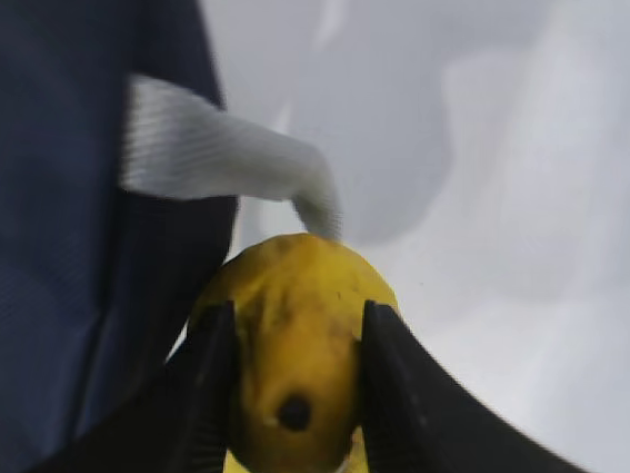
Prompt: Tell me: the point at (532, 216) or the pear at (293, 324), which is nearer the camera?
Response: The pear at (293, 324) is nearer the lens.

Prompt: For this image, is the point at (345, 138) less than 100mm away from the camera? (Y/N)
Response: N

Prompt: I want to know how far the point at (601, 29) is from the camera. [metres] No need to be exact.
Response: That's 0.22m.

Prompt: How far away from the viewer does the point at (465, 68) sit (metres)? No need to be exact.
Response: About 0.24m from the camera.

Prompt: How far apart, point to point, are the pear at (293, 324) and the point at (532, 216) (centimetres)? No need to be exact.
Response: It comes to 16cm.

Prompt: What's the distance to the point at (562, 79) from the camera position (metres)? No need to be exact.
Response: I'd say 0.23m.

